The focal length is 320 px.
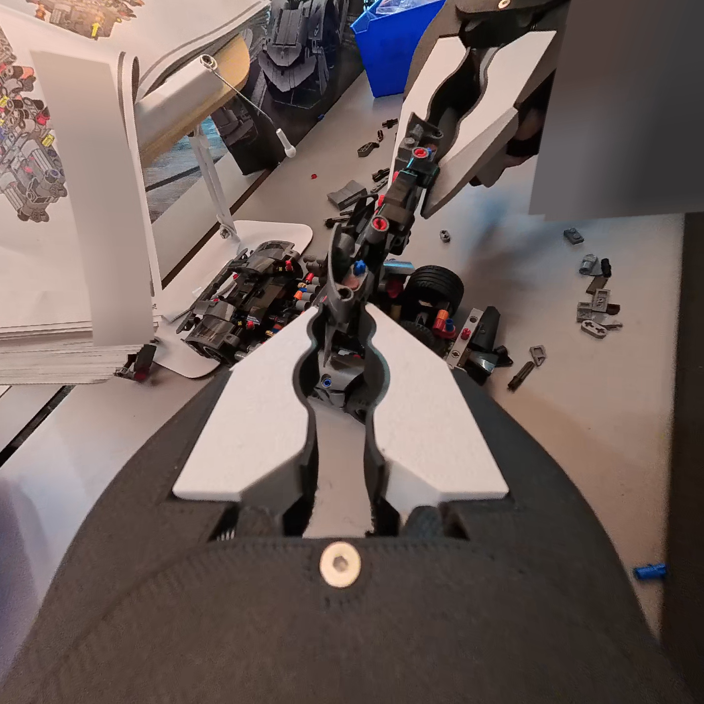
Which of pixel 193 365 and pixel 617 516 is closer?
pixel 617 516

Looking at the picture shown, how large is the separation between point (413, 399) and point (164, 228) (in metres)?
0.58

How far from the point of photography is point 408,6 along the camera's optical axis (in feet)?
1.46

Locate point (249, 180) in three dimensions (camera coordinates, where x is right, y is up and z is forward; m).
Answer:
(-0.171, 0.286, 0.519)

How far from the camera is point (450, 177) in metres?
0.17

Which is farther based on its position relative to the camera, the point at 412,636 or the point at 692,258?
the point at 692,258

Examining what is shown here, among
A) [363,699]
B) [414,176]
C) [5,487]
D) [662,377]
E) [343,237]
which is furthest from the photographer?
[5,487]

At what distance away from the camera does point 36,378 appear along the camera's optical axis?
0.19 m

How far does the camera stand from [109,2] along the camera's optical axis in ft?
0.75

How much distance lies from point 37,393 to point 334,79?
68.3cm

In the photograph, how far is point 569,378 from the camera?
0.22 metres

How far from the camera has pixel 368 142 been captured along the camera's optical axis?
0.45 meters

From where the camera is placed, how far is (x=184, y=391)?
0.31m

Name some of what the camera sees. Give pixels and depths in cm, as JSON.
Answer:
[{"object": "sub-assy", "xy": [375, 239], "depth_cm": 13.6}, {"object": "table", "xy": [521, 255], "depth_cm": 28.1}]

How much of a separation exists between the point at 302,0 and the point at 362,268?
62.3 centimetres

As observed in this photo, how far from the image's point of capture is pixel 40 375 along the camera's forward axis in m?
0.19

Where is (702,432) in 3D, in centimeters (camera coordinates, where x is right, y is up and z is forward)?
(17.7, -4.0, 17.1)

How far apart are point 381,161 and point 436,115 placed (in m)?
0.27
